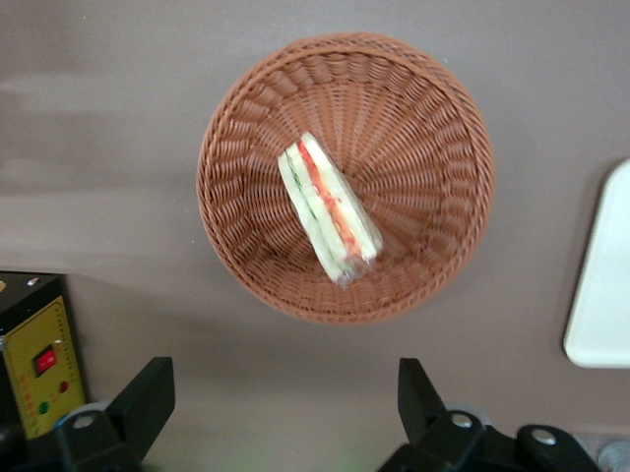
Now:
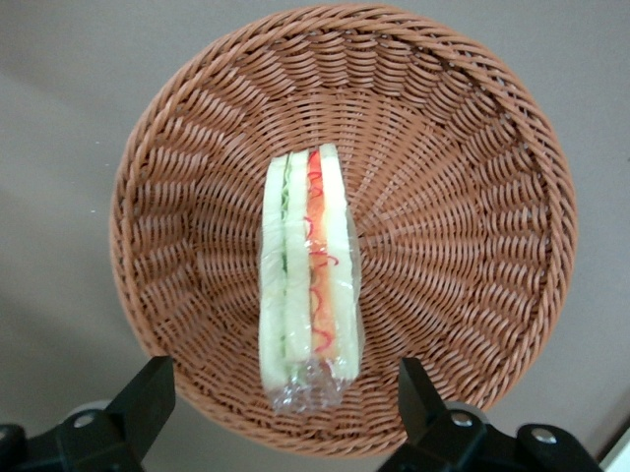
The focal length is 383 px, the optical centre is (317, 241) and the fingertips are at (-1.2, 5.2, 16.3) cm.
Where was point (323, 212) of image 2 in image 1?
[320, 176]
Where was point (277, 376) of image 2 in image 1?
[335, 271]
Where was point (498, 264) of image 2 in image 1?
[452, 181]
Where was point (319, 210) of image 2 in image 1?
[317, 176]
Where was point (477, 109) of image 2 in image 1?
[419, 86]
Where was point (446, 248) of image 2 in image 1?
[416, 177]
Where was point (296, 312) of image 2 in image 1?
[330, 236]
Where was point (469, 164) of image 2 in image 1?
[421, 119]
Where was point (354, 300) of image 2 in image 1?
[358, 215]
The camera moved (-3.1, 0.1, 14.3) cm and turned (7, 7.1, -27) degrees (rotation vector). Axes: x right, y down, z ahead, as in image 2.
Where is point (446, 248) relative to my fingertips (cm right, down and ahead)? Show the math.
In image 1: (416, 177)
Lens distortion: small
Without the rotation = (416, 177) rotated by (-7, -7.1, 27) degrees = (375, 263)
Shift in x = 375 − 446 = -71 px
Pixels from centre = 375 − 317 = 58 px
Depth = (focal length × move right − pixels from centre × move ahead) / shift = (383 × (-3.1) − 58 × 14.3) / (-71) = (-1187.3 − 829.4) / (-71) = -2016.7 / (-71) = 28.4 cm
Right of the camera = (x − centre x) × depth / focal length = (446 − 317) × 28.4 / 383 = 9.6 cm
Down from the camera = (y − centre y) × depth / focal length = (248 − 241) × 28.4 / 383 = 0.5 cm
Offset = (right, down, depth) − fingertips = (9.6, 0.5, 28.4) − (-1.2, 5.2, 16.3) = (10.8, -4.7, 12.1) cm
Would closing now pinch that exact spot? no
